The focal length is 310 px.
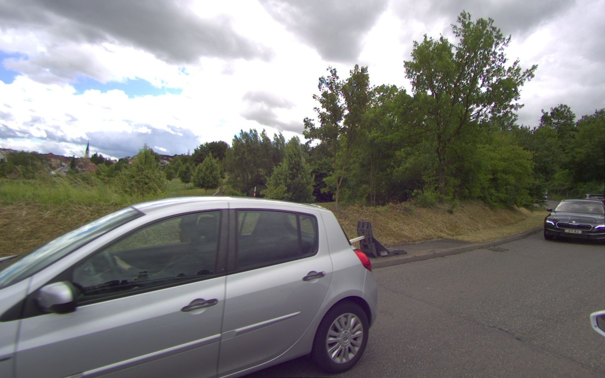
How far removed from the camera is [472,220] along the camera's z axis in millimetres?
13354

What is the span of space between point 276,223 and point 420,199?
37.4ft

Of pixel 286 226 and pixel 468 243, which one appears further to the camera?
pixel 468 243

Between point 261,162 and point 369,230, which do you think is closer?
point 369,230

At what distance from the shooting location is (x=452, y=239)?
966 cm

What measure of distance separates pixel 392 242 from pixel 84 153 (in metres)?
7.28

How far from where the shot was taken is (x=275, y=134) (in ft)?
209

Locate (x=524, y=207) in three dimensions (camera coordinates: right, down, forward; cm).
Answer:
(1668, 121, 2353)

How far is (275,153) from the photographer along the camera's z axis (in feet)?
211

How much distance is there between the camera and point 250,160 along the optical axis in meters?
62.5

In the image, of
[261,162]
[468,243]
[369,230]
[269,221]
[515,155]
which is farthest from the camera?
[261,162]

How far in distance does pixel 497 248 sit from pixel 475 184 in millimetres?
8607

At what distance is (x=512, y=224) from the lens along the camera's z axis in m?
14.0

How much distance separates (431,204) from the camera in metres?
13.3

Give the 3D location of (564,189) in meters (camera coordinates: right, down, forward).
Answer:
(38.73, -0.24, 46.28)

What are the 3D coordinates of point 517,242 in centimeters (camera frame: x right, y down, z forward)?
(693, 160, 1010)

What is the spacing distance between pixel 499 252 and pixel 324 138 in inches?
270

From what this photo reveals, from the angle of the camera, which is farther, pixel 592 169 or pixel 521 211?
pixel 592 169

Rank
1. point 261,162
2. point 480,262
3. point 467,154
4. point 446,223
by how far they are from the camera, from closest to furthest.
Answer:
1. point 480,262
2. point 446,223
3. point 467,154
4. point 261,162

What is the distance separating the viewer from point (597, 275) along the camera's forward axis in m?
6.00

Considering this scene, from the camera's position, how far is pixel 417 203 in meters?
13.1

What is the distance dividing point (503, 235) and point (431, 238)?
3207mm

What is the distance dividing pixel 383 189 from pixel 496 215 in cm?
638
